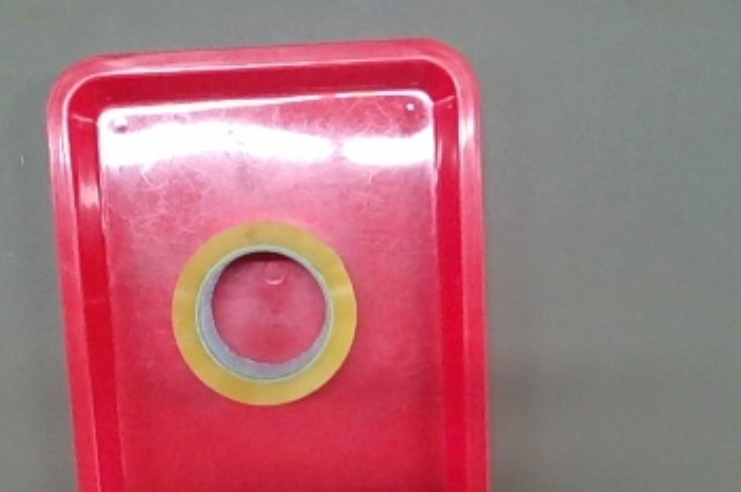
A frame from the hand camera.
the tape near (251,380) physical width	11.1cm.
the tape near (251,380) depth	50.1cm.
